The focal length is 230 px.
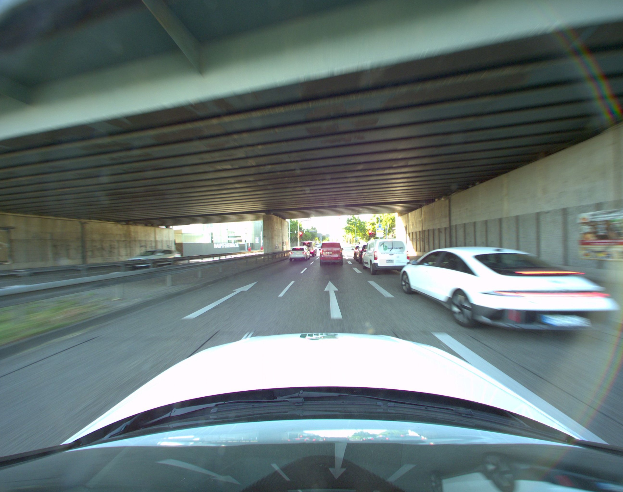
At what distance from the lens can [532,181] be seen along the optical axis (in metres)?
9.56

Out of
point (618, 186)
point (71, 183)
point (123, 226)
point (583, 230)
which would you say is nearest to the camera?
point (618, 186)

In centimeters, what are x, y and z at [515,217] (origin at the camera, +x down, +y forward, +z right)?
(-119, 1047, 898)

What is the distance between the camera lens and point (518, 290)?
359cm

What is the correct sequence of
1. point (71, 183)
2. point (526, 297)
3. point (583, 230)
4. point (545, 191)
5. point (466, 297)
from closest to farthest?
point (526, 297), point (466, 297), point (583, 230), point (545, 191), point (71, 183)

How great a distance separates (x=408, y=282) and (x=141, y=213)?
26.1 m

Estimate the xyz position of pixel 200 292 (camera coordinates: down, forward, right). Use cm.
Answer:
(160, 791, -392)

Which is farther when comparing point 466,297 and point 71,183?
point 71,183

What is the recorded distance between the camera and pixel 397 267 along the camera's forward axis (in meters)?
11.1

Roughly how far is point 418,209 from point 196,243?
39.9 metres

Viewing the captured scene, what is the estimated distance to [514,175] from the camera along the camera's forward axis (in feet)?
34.4

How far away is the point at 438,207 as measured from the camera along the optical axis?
1832 centimetres

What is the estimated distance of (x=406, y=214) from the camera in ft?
87.4

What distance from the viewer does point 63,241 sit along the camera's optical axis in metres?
22.6

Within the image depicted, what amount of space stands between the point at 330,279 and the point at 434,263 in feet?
17.7

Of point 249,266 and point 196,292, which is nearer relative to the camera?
point 196,292

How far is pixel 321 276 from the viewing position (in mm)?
11775

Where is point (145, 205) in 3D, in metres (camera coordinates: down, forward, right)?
(-3.10, 18.85, -13.78)

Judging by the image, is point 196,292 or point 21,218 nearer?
point 196,292

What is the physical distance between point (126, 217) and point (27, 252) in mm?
7843

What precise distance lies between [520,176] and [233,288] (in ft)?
42.4

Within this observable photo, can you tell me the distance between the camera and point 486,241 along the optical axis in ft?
41.5

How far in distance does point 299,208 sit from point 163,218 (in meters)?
17.9
